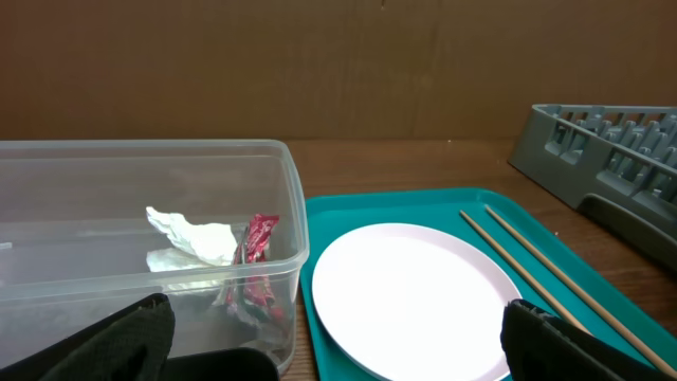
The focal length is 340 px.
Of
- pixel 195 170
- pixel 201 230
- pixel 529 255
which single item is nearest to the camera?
pixel 201 230

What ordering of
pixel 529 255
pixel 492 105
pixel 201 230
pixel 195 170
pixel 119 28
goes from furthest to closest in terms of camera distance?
pixel 492 105, pixel 119 28, pixel 529 255, pixel 195 170, pixel 201 230

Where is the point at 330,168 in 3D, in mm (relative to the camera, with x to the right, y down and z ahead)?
(-14, -35, 528)

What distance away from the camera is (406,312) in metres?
0.297

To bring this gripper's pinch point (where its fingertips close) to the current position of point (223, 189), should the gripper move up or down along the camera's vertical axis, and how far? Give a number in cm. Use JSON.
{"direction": "up", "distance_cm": 3.5}

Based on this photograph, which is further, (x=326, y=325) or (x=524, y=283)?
(x=524, y=283)

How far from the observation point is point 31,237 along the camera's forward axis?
0.328 meters

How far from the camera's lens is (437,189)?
461mm

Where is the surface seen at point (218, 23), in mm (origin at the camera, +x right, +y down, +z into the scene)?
(-173, -240, 488)

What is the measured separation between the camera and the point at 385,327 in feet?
0.918

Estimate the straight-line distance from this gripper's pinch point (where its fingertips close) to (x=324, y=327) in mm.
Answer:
194

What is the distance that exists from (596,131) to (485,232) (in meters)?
0.382

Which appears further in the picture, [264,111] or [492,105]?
[492,105]

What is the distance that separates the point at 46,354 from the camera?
61mm

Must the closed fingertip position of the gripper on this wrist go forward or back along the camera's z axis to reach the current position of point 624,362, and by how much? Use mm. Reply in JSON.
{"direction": "back", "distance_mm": 34}

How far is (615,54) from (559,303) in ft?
1.918

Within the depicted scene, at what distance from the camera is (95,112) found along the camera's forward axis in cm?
52.1

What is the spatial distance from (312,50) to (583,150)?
0.419 m

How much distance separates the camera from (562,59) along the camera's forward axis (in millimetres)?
632

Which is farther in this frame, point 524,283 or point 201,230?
point 524,283

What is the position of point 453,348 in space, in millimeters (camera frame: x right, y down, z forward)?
(90, 124, 270)

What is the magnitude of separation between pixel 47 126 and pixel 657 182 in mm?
831

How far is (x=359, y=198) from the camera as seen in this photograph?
43.5 centimetres

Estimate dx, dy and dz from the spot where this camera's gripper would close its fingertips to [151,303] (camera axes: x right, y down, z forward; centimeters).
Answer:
(-4.6, -0.6, -1.0)

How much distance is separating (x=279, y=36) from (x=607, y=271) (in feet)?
1.717

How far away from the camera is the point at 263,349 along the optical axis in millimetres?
236

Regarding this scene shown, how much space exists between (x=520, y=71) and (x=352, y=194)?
0.435 meters
